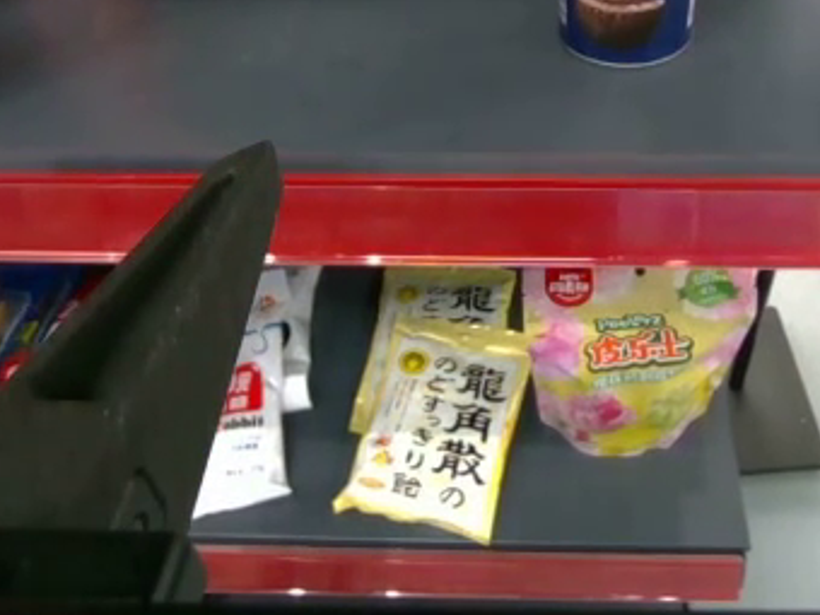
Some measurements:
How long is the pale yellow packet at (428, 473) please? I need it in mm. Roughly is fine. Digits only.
190
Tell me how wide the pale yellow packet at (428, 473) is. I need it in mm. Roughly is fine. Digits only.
123
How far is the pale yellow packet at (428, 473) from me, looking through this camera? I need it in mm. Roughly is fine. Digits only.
672
